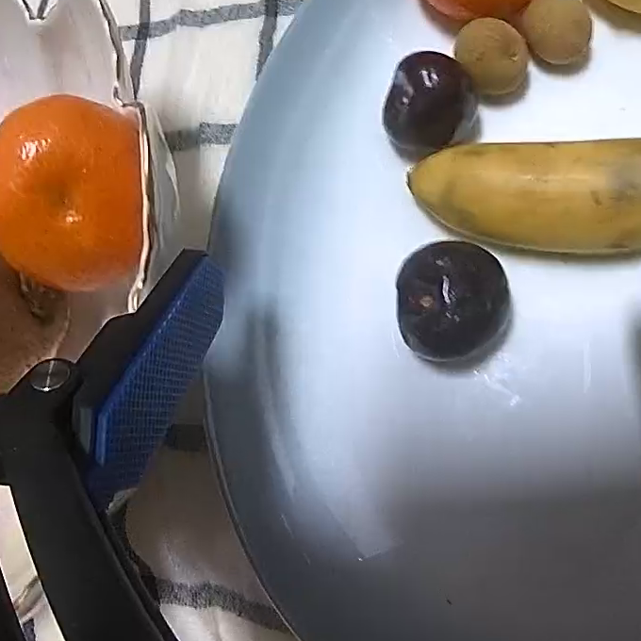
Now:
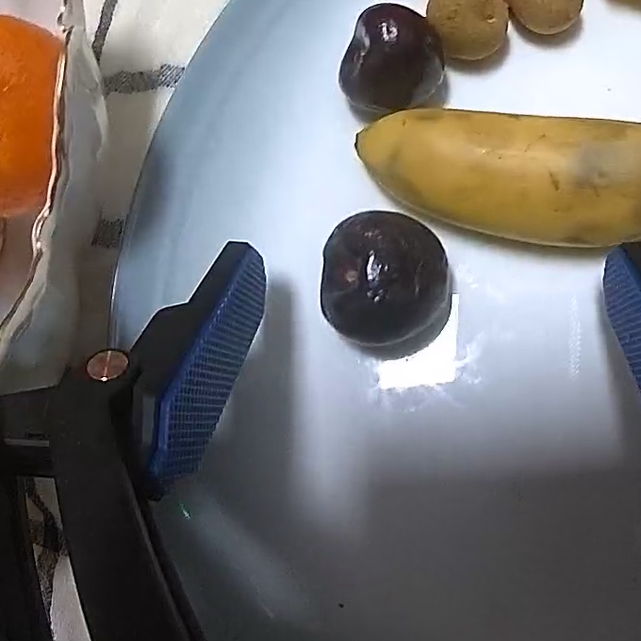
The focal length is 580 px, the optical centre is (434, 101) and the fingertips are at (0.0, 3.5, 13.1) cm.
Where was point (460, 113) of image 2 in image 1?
[504, 146]
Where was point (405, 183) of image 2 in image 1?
[461, 213]
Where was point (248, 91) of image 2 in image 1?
[298, 143]
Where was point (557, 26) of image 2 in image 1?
[571, 57]
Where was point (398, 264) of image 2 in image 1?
[470, 287]
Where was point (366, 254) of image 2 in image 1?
[440, 281]
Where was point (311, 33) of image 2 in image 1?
[344, 81]
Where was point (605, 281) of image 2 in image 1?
out of view
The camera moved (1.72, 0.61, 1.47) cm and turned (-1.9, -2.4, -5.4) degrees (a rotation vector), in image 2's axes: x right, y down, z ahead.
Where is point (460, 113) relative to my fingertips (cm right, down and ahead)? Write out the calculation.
Match in image 1: (504, 146)
Lens distortion: small
Without the rotation = (504, 146) rotated by (1.9, 2.4, 5.4) degrees = (525, 134)
Shift in x = 525 − 460 = 65 px
Pixels from centre = 525 − 434 = 91 px
Depth = (focal length × move right − pixels from centre × move ahead) ÷ shift = (580 × 1.72 − 91 × 1.47) ÷ 65 = (997.6 − 133.77) ÷ 65 = 863.83 ÷ 65 = 13.3 cm
Right of the camera = (x − centre x) × depth ÷ focal length = (460 − 434) × 13.3 ÷ 580 = 0.6 cm
Down from the camera = (y − centre y) × depth ÷ focal length = (113 − 101) × 13.3 ÷ 580 = 0.3 cm
Offset = (right, down, depth) − fingertips = (0.6, 0.3, 13.3) − (0.0, 3.5, 13.1) = (0.6, -3.2, 0.2) cm
Between the fingers? no
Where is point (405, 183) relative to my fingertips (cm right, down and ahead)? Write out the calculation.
Match in image 1: (461, 213)
Lens distortion: small
Without the rotation = (461, 213) rotated by (1.9, 2.4, 5.4) degrees = (475, 197)
Shift in x = 475 − 405 = 70 px
Pixels from centre = 475 − 434 = 41 px
Depth = (focal length × move right − pixels from centre × move ahead) ÷ shift = (580 × 1.72 − 41 × 1.47) ÷ 70 = (997.6 − 60.27) ÷ 70 = 937.33 ÷ 70 = 13.4 cm
Right of the camera = (x − centre x) × depth ÷ focal length = (405 − 434) × 13.4 ÷ 580 = -0.7 cm
Down from the camera = (y − centre y) × depth ÷ focal length = (183 − 101) × 13.4 ÷ 580 = 1.9 cm
Offset = (right, down, depth) − fingertips = (-0.7, 1.9, 13.4) − (0.0, 3.5, 13.1) = (-0.7, -1.6, 0.3) cm
Between the fingers? maybe
